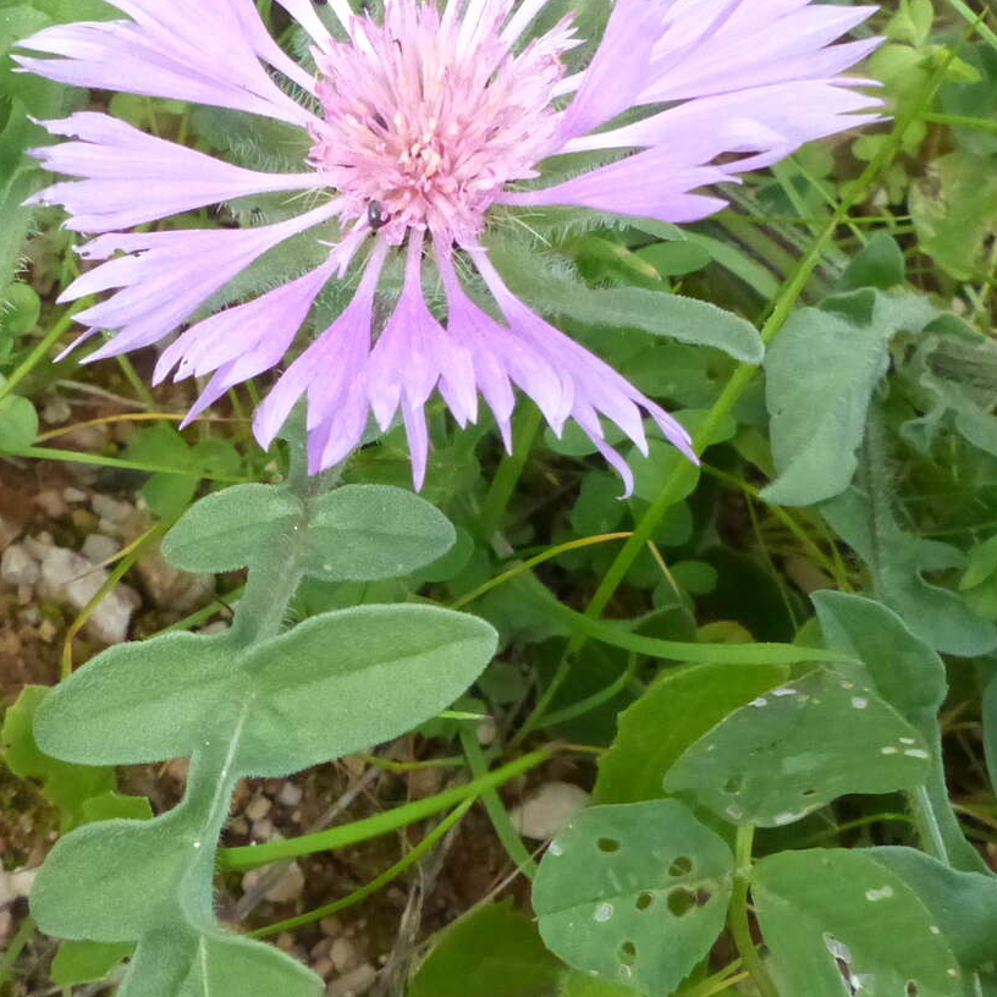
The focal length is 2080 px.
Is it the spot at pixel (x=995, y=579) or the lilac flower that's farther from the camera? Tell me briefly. the spot at pixel (x=995, y=579)
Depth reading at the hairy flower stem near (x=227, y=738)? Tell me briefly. The depth is 14.9 cm.
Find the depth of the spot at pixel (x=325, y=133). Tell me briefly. Roughly 15.1 cm.
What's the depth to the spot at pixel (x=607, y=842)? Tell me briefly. Estimated at 16.9 cm.
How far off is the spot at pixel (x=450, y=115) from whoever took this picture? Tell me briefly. 15.2 cm from the camera.
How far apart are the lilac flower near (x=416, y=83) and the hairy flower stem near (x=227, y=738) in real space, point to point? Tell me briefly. They're about 5.0 cm apart.
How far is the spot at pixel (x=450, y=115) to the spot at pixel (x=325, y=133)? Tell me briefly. Roughly 0.9 cm in a straight line.
